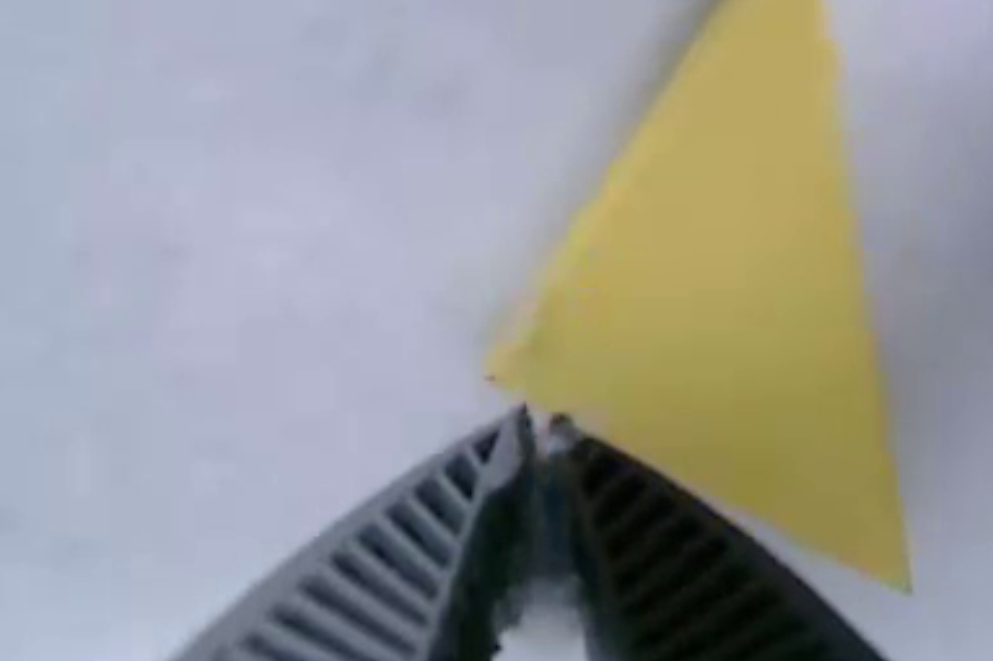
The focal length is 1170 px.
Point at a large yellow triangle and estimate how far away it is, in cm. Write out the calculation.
Location: (698, 330)
Opposite edges: (537, 294), (858, 247)
Size in pixels = √((858 − 537)² + (294 − 247)²) = 324 px
True size ≈ 4.3 cm
Distance = focal length × true size ÷ size in pixels = 1170 × 4.3 ÷ 324 = 15.5 cm
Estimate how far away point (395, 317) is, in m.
0.158
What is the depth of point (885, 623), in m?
0.181
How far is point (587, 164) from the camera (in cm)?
15.0
